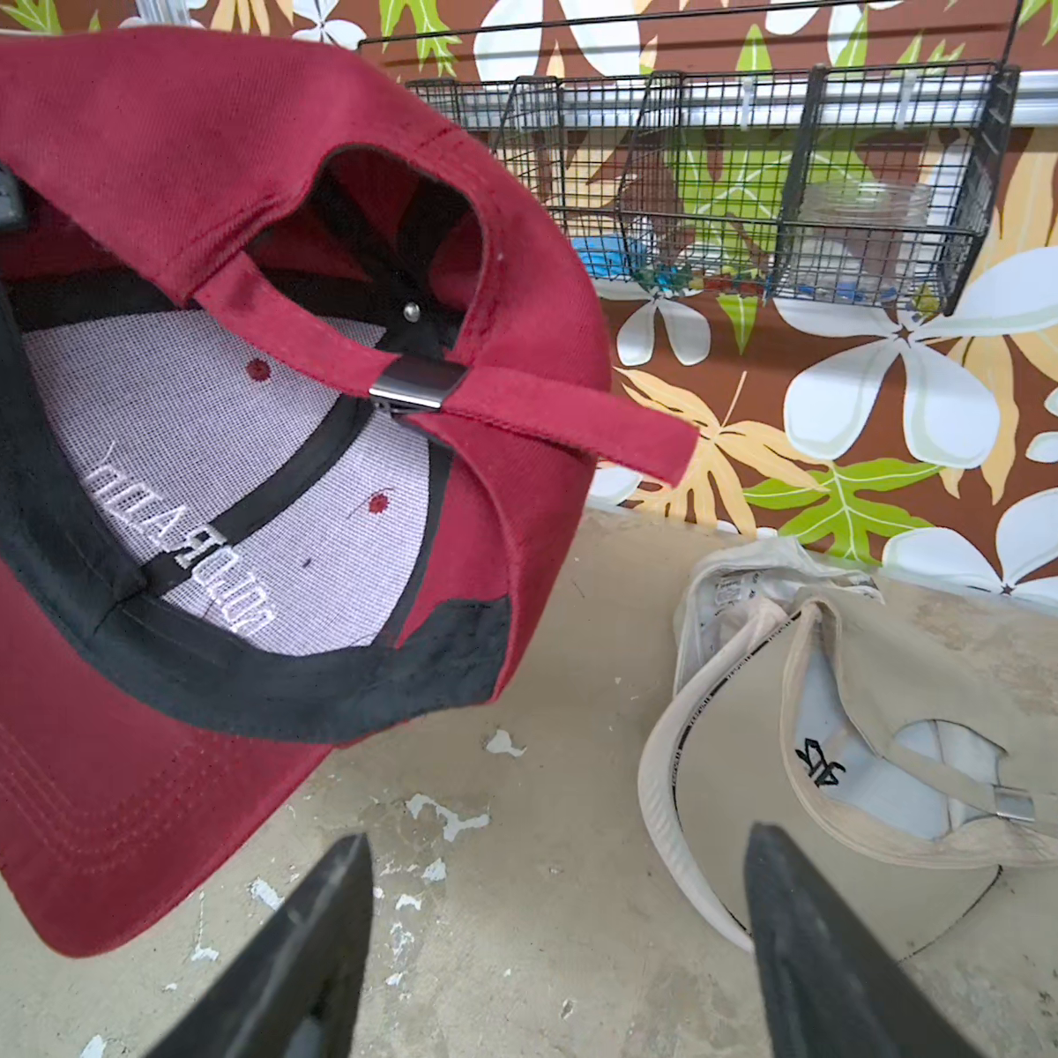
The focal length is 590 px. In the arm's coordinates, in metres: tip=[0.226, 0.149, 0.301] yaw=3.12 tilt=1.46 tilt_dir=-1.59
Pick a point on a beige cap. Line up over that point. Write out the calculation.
Beige cap: pixel (905, 712)
Where the gripper would land: below the image
Gap right in the image ≈ 0.232 m
Gap up in the image ≈ 0.233 m
Image right, in the arm's axes = (cos(yaw), sin(yaw)) = (cos(3.12), sin(3.12)) = (-1.000, 0.022)
Image up, in the arm's axes = (-sin(yaw), cos(yaw)) = (-0.022, -1.000)
Move = gap right × image right + gap up × image up = 0.232 × (-1.000, 0.022) + 0.233 × (-0.022, -1.000) = (-0.237, -0.228) m
Target = tip + move = (0.226, 0.149) + (-0.237, -0.228) = (-0.011, -0.079) m
Distance to move = √((-0.237)² + (-0.228)²) = 0.329 m
Lined up before the move (within 0.02 m)? 0.329 ≥ 0.02, so no
